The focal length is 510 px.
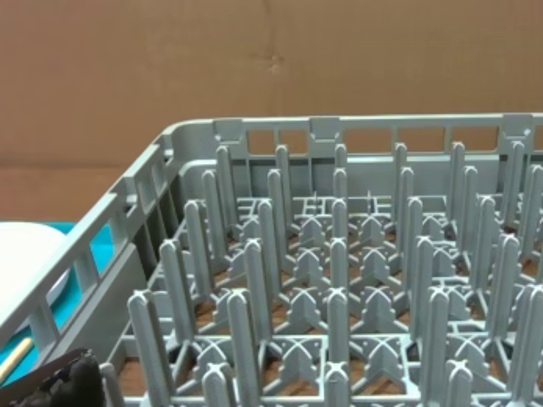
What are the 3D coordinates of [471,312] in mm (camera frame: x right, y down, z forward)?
(150, 81, 364)

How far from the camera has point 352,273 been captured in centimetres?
42.4

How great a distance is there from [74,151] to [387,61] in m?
0.416

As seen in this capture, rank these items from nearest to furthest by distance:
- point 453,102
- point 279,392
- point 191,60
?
point 279,392 < point 453,102 < point 191,60

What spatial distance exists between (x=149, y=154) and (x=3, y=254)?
16.3 centimetres

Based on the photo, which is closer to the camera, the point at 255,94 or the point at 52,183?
the point at 255,94

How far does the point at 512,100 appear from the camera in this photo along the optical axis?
0.542m

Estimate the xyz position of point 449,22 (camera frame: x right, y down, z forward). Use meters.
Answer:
(0.192, -0.195, 0.521)

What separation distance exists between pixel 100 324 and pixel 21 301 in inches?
3.02

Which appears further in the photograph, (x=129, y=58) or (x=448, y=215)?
(x=129, y=58)

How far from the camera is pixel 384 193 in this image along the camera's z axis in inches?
19.90

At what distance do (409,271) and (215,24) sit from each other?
36.0cm

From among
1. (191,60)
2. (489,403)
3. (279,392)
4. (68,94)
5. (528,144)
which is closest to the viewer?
(489,403)

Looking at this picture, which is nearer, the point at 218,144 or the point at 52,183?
the point at 218,144

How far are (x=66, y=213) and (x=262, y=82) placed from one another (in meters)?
0.259

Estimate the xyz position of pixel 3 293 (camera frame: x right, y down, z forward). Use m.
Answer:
(-0.208, 0.071, 0.434)

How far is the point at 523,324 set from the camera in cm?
25.7

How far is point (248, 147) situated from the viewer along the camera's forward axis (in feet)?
1.665

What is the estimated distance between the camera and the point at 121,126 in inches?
26.07

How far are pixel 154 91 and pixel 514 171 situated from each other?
421 mm

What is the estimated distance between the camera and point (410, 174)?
17.92 inches

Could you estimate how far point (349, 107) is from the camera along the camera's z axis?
0.587m

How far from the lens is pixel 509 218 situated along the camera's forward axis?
0.468 metres
